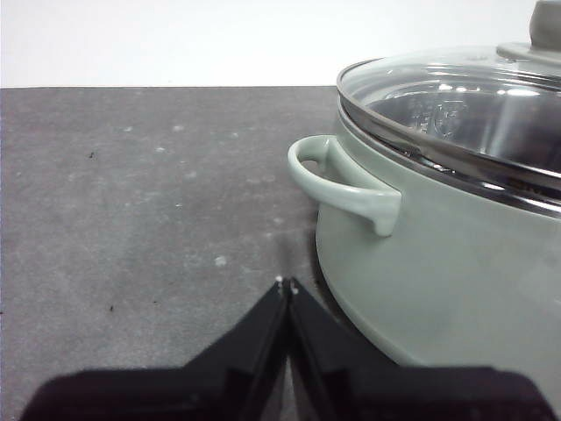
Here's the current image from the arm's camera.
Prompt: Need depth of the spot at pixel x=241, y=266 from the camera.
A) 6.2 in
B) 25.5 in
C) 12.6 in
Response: C

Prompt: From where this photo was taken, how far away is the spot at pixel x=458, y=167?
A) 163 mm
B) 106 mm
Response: A

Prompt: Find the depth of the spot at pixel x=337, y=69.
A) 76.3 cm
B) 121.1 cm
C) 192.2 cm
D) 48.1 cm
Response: A

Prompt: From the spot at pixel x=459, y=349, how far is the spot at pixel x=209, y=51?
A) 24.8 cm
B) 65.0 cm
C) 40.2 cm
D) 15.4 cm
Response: B

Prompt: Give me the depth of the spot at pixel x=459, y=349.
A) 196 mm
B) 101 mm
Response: A

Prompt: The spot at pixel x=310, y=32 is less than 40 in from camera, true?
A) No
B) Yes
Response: B

